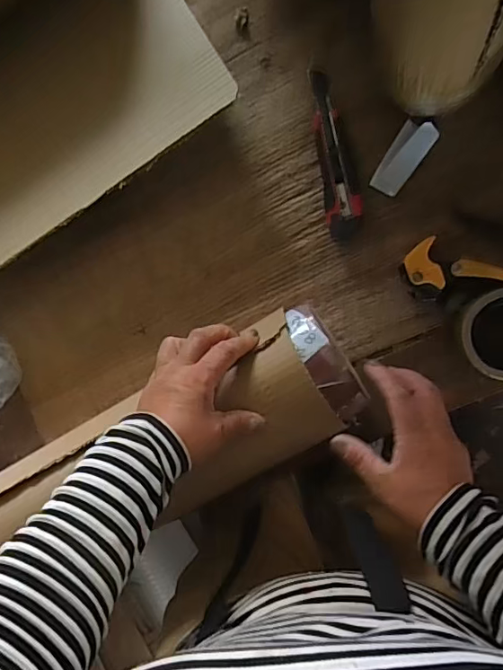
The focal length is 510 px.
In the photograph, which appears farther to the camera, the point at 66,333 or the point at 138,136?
the point at 66,333

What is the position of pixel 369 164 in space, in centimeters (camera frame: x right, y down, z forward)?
(12.9, -18.6, 55.6)

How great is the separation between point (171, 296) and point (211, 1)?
0.343m

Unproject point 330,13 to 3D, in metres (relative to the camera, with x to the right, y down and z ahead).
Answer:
(0.085, -0.348, 0.553)

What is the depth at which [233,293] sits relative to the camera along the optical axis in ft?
1.977

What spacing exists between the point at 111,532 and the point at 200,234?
0.358 metres

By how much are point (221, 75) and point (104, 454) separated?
1.310 feet

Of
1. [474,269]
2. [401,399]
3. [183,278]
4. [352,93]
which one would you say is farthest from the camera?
[183,278]

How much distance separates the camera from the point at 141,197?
608 millimetres

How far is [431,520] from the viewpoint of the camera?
1.279ft

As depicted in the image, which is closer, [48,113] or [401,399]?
[401,399]

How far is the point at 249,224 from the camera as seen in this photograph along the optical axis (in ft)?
1.946

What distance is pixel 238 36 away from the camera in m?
0.583

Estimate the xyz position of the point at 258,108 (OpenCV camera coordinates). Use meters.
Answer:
(0.008, -0.259, 0.582)

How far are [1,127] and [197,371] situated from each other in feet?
1.433

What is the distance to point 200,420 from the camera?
41.5cm

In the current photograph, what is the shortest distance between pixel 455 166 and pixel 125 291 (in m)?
0.399

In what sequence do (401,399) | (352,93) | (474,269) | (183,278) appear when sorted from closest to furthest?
(401,399) → (474,269) → (352,93) → (183,278)

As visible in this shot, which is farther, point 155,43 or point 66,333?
point 66,333

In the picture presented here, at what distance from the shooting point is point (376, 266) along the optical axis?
564mm

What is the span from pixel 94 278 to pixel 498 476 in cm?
100.1

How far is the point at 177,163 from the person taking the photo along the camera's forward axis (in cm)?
60.0

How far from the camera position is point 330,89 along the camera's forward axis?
1.838 feet
